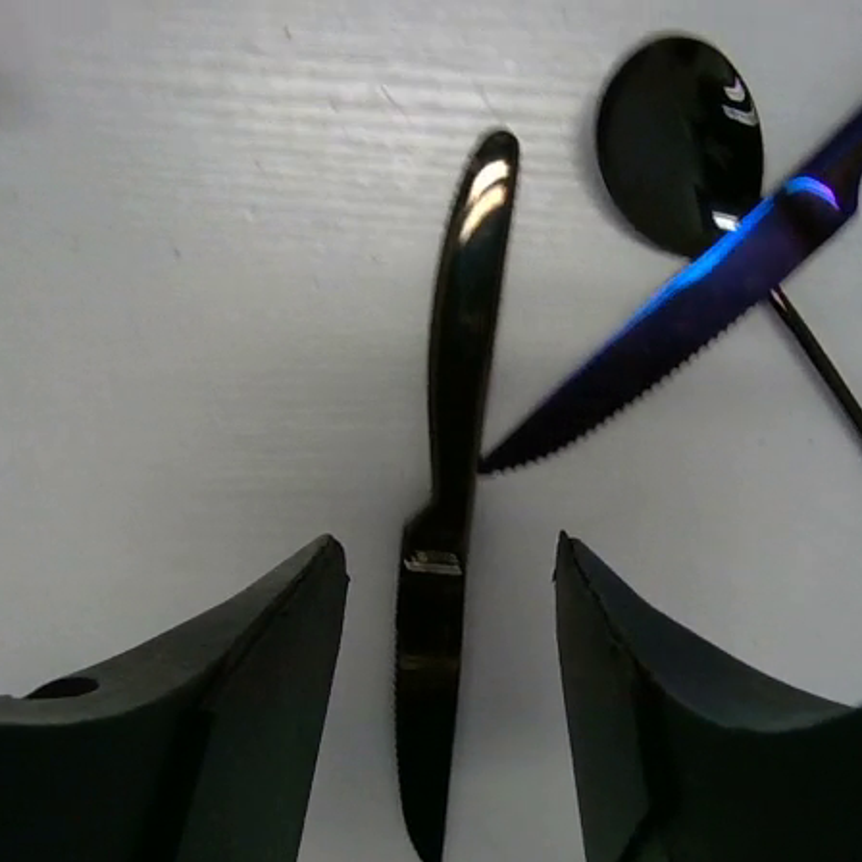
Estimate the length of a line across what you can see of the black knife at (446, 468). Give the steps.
Actual size ≈ 19.9 cm
Endpoints: (407, 830), (483, 140)
Size in pixels = √((483 - 407)² + (830 - 140)²) = 694 px
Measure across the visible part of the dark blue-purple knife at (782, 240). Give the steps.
Actual size ≈ 1.8 cm
Endpoints: (754, 210), (801, 261)
Size in pixels = √((801 - 754)² + (261 - 210)²) = 69 px
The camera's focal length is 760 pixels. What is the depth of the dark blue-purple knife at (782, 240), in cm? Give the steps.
Depth = focal length · actual size / size in pixels = 760 · 1.8 / 69 = 19.8 cm
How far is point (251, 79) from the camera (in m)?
0.178
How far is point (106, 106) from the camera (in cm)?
17.7
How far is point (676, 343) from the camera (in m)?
0.197
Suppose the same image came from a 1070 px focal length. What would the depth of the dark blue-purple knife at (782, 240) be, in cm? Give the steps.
Depth = focal length · actual size / size in pixels = 1070 · 1.8 / 69 = 27.9 cm
